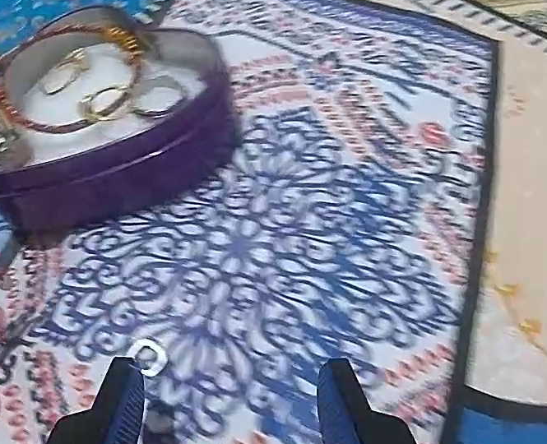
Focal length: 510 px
Operator: What's the depth of point x=173, y=300 in this frame? Answer in a sentence.
Robot: Point x=173, y=300 has a depth from the camera of 156 mm.
Operator: What's the depth of point x=90, y=307 in this frame? Answer in a sentence.
Robot: Point x=90, y=307 has a depth from the camera of 154 mm.
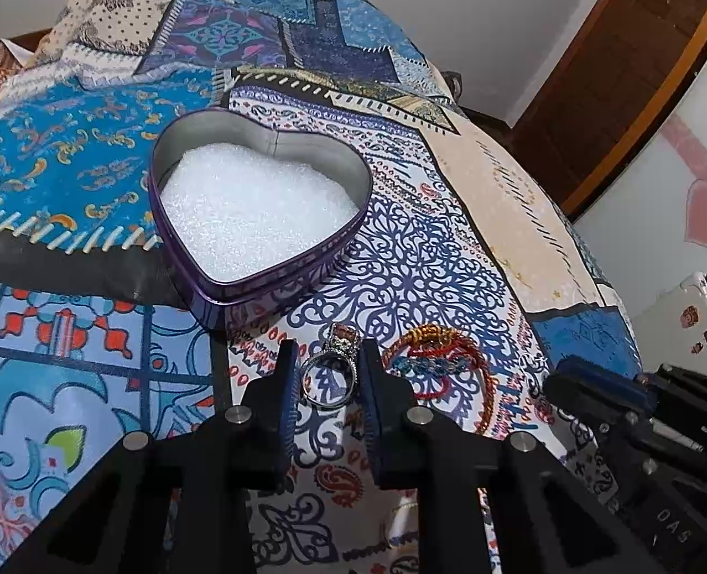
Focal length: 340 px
Operator: What's the depth of point x=286, y=438 in this frame? Answer in a sentence.
Robot: Point x=286, y=438 has a depth from the camera of 78 mm.
Operator: What's the depth of point x=68, y=354 in this frame? Answer in a sentence.
Robot: Point x=68, y=354 has a depth from the camera of 86 mm.
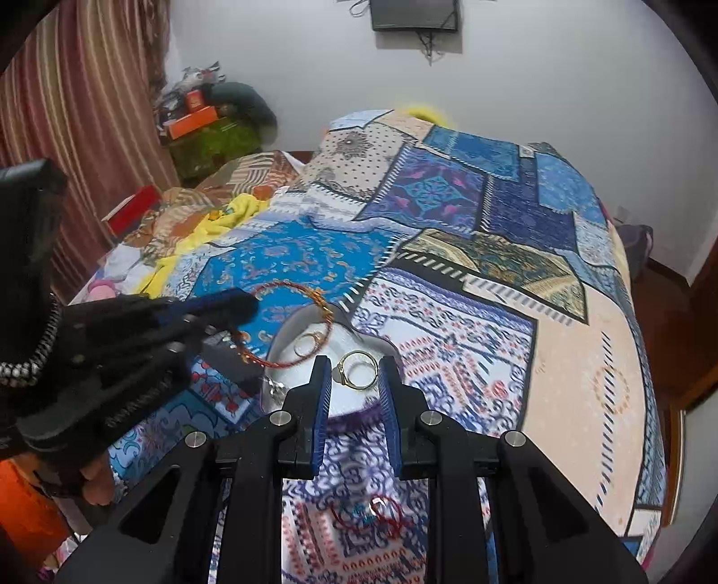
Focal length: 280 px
Operator: What's the depth of point x=420, y=86 in this frame? Answer in a sentence.
Robot: Point x=420, y=86 has a depth from the camera of 1028 mm.
Operator: What's the depth of point x=317, y=82 in this frame? Answer in a sentence.
Robot: Point x=317, y=82 has a depth from the camera of 1190 mm.
